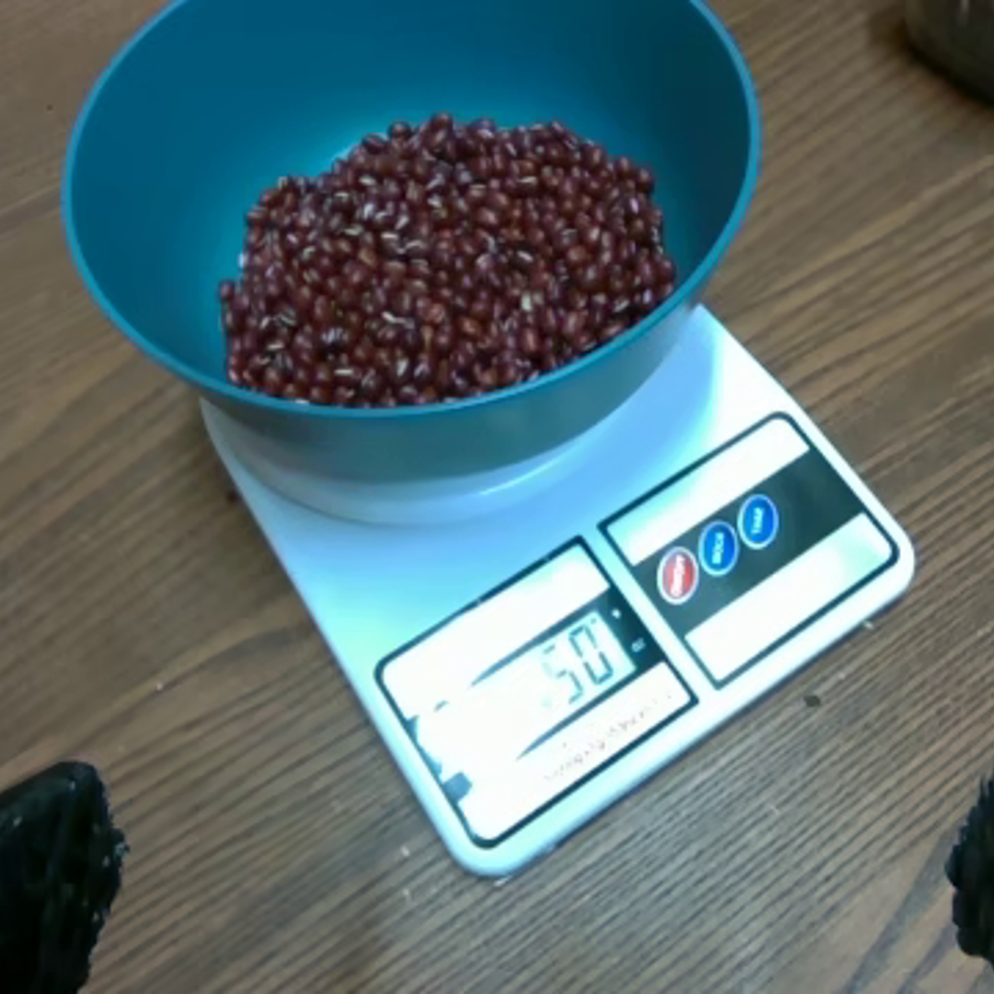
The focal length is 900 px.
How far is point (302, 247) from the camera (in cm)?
26.5
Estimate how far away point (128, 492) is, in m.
0.290
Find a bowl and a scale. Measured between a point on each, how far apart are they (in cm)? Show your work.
Bowl: pixel (249, 84), depth ≈ 26.1 cm
Scale: pixel (567, 603), depth ≈ 24.6 cm
Difference across the image ≈ 17.7 cm
Depth difference = 26.1 - 24.6 = 1.5 cm
Distance = √(difference across the image² + depth difference²) = √(17.7² + 1.5²) = 17.8 cm
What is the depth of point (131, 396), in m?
0.308
